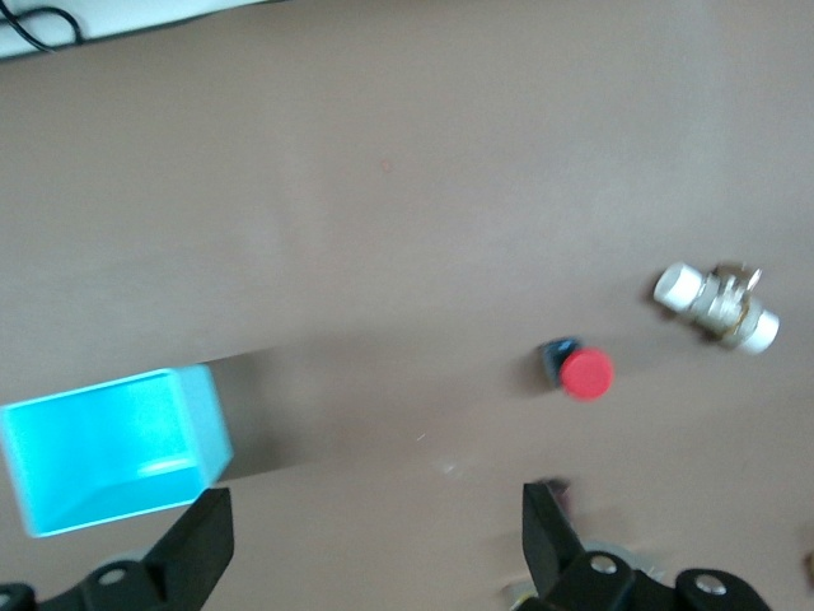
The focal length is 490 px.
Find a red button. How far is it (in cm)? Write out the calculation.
Position in the image: (586, 374)
Edges: (568, 393), (606, 355)
Size in the image = √((606 − 568)² + (393 − 355)²) = 54 px
Real size ≈ 4.0 cm
Distance from the camera = focal length × real size ÷ size in the image = 490 × 4.0 ÷ 54 = 36.3 cm
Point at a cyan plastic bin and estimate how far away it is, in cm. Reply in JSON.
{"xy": [131, 446], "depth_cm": 45.3}
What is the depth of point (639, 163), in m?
0.427
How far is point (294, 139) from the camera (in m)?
0.432
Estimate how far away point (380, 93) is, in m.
0.428
